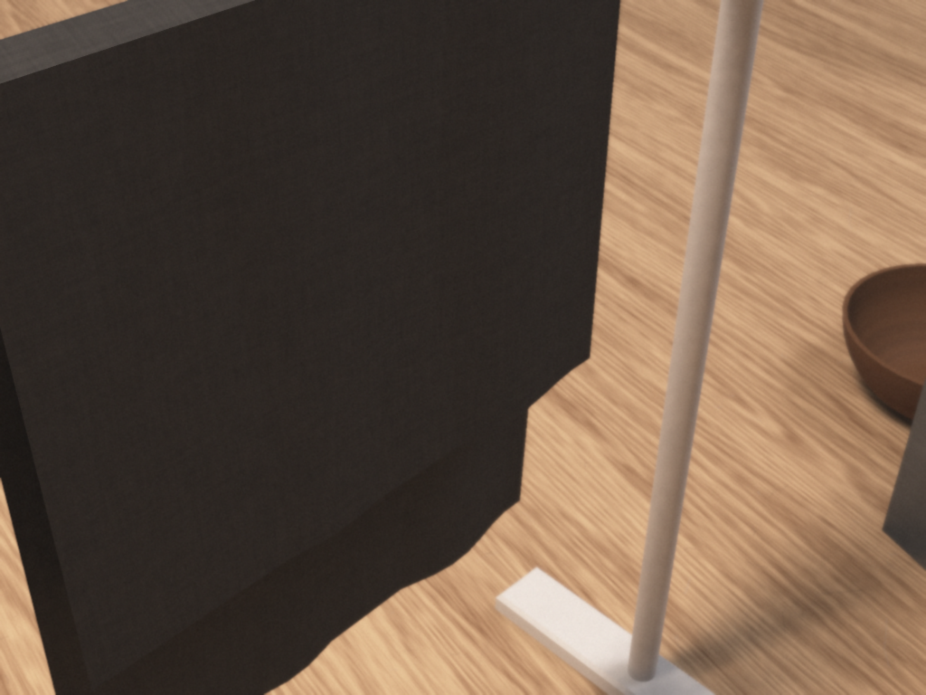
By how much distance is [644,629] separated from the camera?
590 mm

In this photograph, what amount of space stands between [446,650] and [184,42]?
1.417 ft

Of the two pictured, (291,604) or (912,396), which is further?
(912,396)

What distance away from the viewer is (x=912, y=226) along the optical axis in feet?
3.160

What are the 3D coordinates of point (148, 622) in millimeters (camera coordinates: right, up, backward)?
(-78, -68, -326)

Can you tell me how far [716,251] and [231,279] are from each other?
0.224 m

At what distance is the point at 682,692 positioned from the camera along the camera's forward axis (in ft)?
1.989

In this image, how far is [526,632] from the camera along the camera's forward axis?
0.646 m

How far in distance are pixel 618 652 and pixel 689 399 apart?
0.169m

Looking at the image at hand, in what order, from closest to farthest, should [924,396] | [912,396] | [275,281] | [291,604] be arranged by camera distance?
1. [275,281]
2. [291,604]
3. [924,396]
4. [912,396]

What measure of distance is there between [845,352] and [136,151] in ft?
2.138

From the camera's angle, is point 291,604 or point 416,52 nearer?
point 416,52

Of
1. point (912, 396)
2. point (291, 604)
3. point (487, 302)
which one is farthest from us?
point (912, 396)

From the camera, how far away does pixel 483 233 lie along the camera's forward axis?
0.359 metres

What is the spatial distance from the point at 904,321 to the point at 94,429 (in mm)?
653

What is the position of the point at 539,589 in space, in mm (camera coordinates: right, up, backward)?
(38, -120, -656)

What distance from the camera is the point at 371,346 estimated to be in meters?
0.345

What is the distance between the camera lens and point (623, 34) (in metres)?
1.230

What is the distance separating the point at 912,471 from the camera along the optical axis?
675 mm

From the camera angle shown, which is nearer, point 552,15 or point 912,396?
point 552,15

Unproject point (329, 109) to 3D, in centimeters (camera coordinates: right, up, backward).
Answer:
(-3.0, 5.4, -29.8)

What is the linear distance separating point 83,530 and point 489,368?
13.4 centimetres

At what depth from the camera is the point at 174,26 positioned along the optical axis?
0.260 m
